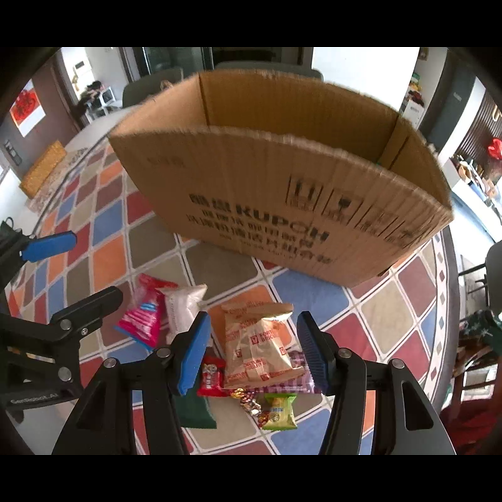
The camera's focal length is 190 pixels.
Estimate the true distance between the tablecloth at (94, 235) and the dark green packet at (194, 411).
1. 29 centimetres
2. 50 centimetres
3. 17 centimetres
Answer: 1
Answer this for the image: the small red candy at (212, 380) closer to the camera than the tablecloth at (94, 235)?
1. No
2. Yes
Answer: 2
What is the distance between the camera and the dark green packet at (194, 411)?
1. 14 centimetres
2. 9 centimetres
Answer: 1
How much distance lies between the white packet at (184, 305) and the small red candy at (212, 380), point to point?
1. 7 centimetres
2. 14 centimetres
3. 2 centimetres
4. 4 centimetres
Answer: 1
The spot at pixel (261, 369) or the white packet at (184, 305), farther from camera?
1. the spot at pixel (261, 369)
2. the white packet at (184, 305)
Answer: 2
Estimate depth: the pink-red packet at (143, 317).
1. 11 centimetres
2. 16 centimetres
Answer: 2
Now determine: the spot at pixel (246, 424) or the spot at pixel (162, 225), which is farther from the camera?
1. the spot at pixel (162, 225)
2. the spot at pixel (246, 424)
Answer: 1
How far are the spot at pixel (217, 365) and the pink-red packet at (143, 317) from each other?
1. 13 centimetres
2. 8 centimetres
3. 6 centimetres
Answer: 2
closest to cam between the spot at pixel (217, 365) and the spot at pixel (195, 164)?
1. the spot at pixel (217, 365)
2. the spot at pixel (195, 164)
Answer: 2
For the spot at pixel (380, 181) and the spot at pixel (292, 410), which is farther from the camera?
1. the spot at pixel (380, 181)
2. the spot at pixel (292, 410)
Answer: 2
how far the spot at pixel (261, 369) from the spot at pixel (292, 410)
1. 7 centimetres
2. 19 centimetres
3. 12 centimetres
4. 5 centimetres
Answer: 1
